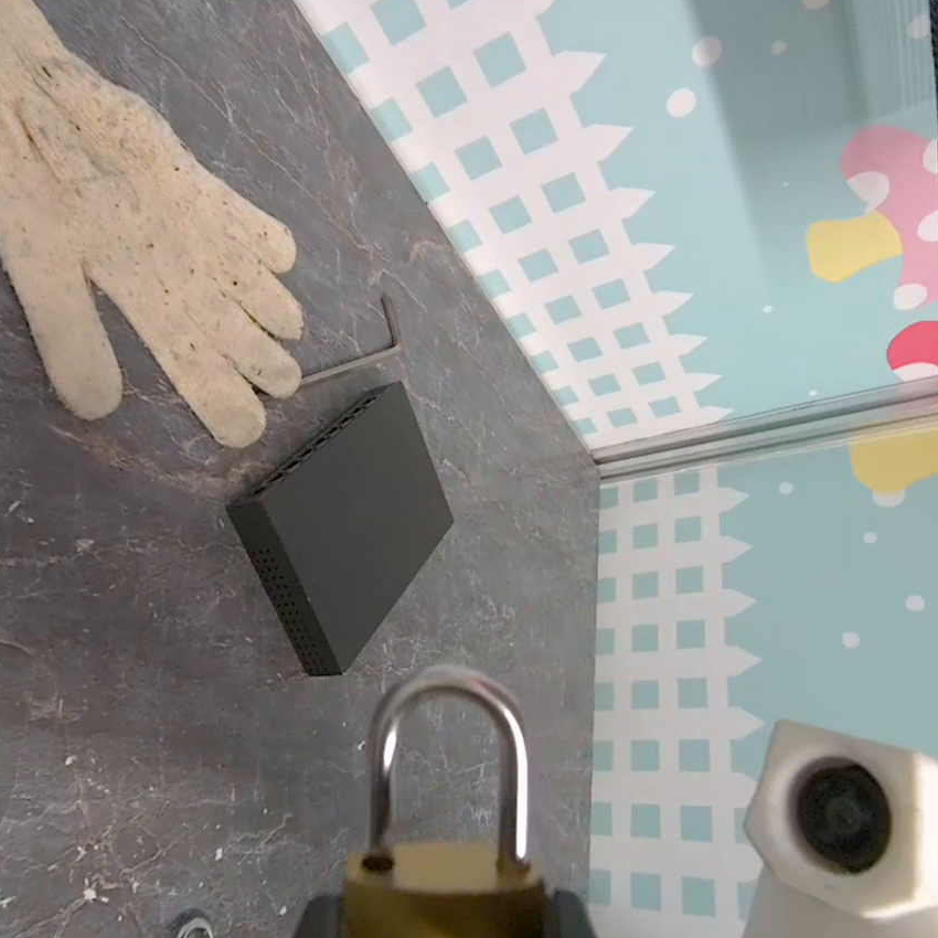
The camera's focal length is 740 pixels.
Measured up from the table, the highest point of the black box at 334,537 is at 26 mm.
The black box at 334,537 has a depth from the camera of 402 mm.
